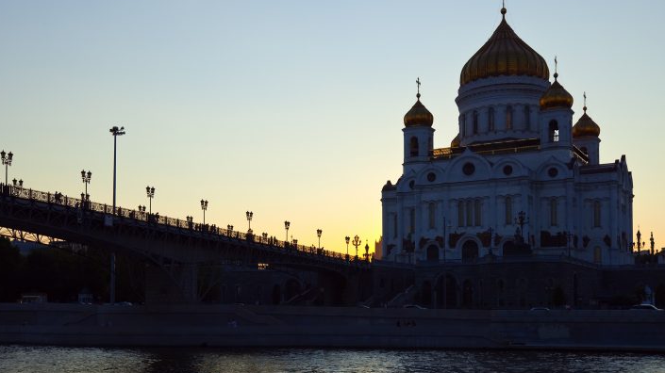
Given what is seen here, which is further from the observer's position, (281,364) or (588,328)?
(588,328)

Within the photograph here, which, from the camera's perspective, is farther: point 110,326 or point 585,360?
point 110,326

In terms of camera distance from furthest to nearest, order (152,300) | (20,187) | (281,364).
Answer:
1. (152,300)
2. (20,187)
3. (281,364)

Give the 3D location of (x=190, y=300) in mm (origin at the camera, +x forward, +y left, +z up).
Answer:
(66176, 10125, -8082)

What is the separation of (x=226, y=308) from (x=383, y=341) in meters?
11.1

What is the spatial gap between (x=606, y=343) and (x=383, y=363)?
607 inches

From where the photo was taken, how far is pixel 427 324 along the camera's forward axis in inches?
2376

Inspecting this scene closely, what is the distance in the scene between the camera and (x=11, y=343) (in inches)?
2476

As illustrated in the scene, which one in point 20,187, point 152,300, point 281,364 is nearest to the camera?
point 281,364

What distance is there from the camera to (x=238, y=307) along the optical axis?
61.6 m

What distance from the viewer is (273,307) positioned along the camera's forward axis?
207 feet

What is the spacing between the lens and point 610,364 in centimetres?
4783

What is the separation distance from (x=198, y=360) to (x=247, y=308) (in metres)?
12.1

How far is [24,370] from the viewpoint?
4571 centimetres

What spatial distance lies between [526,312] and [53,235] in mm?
31077

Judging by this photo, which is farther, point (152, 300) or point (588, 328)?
point (152, 300)

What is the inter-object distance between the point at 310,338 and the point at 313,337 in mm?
187

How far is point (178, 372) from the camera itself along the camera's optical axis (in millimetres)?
44401

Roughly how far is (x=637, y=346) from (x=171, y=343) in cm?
2832

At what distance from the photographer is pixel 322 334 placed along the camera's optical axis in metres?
58.1

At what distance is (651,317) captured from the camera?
55.0 metres

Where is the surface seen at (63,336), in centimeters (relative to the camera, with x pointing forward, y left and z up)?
(6135, 1770, -991)

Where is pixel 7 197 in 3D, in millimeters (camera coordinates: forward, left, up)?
(55272, 19286, -644)
